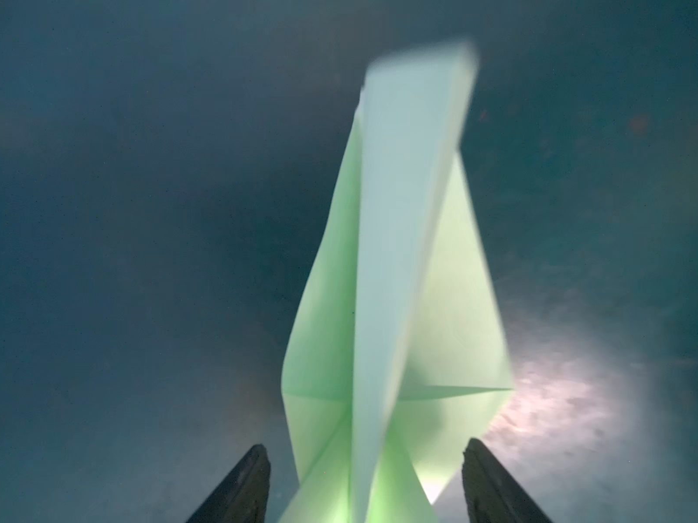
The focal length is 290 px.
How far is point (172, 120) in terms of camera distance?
0.135m

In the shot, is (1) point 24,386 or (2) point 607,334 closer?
(2) point 607,334

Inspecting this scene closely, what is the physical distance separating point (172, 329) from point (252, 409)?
51mm

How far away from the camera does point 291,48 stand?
12.5 cm

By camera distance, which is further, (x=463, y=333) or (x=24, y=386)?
(x=24, y=386)

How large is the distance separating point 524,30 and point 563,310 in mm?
99

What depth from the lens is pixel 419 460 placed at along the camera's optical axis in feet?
0.381

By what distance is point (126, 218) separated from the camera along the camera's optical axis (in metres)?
0.142

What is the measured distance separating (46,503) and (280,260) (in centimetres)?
18.1

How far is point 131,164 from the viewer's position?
0.140m

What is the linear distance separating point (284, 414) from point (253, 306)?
1.87 inches

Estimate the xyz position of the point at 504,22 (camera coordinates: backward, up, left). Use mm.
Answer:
(-110, 82, -58)

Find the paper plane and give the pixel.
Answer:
(402, 271)

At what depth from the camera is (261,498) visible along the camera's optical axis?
87 millimetres

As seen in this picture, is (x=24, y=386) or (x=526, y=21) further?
(x=24, y=386)

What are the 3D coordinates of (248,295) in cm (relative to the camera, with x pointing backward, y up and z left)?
(-13.2, -1.5, 4.4)

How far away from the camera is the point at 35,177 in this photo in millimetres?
150

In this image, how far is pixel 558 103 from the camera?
4.21 inches
